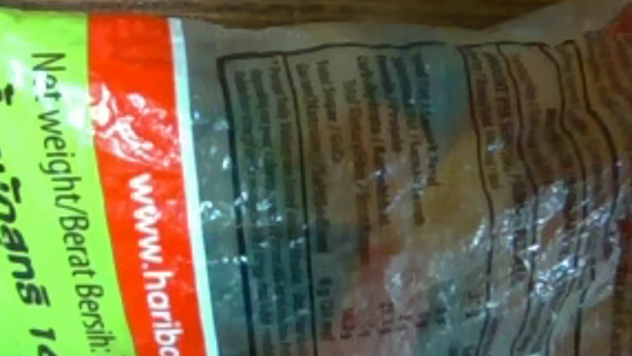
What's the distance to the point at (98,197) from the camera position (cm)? 7.4 cm.
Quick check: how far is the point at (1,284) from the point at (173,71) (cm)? 3.1 cm.
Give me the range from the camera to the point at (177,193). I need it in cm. 7.4 cm.
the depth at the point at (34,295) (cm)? 7.7 cm.
